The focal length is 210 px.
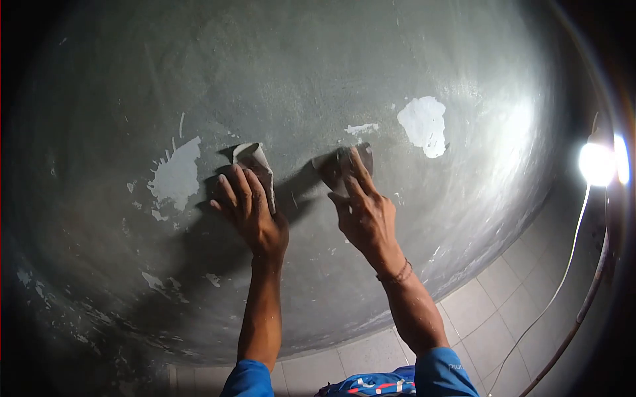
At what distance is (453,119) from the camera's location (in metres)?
0.308

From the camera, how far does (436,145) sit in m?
0.335

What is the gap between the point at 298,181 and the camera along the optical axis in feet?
1.032

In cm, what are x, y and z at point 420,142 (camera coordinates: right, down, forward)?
(20.2, -11.4, 32.4)

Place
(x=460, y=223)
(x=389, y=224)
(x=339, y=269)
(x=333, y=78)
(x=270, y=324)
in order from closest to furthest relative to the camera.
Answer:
(x=333, y=78)
(x=389, y=224)
(x=270, y=324)
(x=339, y=269)
(x=460, y=223)

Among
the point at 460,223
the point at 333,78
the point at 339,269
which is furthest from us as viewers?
the point at 460,223

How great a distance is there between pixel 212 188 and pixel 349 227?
0.208 meters

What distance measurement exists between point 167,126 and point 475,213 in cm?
86.5

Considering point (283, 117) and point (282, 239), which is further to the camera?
point (282, 239)

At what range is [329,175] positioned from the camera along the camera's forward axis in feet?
0.969

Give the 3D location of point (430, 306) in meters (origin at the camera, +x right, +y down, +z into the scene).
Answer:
(0.196, 0.166, 0.259)

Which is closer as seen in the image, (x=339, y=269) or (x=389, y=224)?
(x=389, y=224)

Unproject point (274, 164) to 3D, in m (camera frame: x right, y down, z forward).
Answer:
(-0.052, -0.059, 0.291)

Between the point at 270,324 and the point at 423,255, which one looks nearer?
the point at 270,324

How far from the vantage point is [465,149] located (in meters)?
0.363

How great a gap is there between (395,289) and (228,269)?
0.339 m

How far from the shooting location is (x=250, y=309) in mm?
312

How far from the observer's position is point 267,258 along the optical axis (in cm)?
30.1

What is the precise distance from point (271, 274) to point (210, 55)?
0.324m

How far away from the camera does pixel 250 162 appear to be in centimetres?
27.4

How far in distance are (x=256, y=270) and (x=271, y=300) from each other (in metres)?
0.056

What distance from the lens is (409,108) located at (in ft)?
0.921

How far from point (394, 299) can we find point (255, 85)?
0.356 meters
